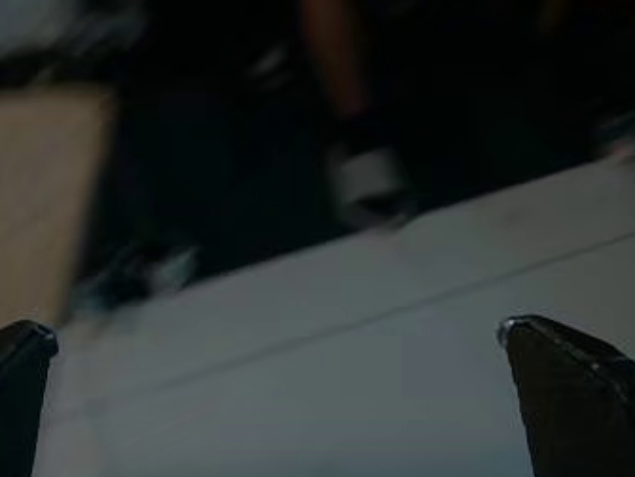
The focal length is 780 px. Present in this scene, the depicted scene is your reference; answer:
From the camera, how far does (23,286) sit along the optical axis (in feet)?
0.83

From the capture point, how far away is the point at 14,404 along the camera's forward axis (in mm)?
88

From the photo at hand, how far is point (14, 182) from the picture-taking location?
11.87 inches

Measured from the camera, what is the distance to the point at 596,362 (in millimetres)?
94

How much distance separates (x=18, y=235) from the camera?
0.27m

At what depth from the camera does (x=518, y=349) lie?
0.11 meters

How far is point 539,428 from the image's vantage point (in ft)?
0.34

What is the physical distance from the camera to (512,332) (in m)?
0.12

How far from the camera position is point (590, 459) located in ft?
0.30
